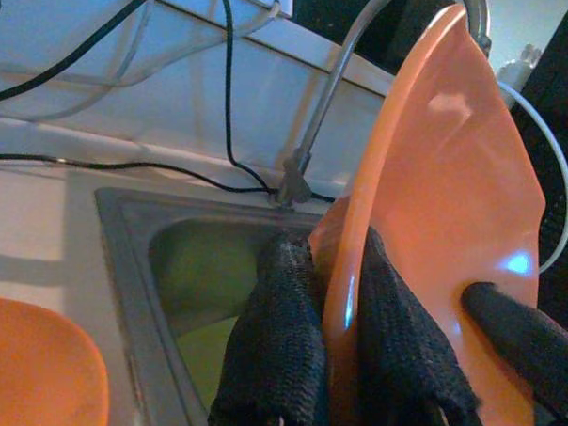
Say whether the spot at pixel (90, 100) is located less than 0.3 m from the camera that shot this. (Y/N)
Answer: N
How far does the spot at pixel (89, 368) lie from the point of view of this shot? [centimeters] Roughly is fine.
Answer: 21
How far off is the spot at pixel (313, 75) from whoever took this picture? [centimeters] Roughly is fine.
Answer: 54
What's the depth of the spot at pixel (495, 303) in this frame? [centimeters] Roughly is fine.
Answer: 19
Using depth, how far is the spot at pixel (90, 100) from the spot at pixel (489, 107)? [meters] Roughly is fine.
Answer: 0.42
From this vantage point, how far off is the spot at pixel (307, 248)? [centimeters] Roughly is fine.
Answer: 8
